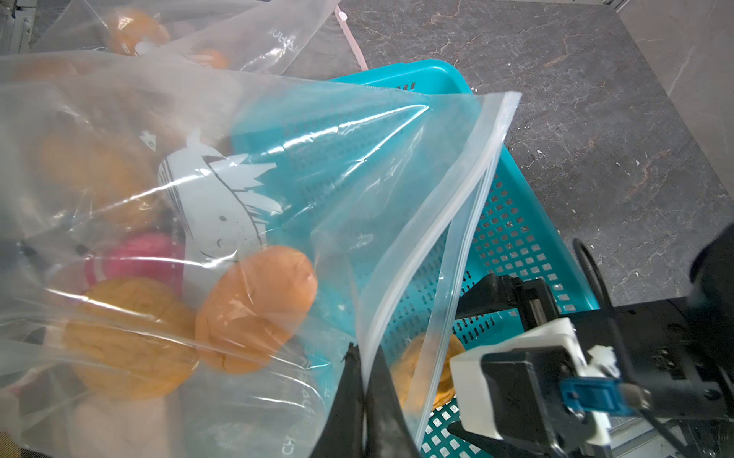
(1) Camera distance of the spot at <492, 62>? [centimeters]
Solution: 47.7 cm
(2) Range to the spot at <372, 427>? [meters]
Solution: 0.062 m
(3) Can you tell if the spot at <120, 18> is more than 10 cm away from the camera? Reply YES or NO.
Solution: YES
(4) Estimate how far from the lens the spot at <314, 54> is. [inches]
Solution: 16.0 in
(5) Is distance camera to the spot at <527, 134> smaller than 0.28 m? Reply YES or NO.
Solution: NO
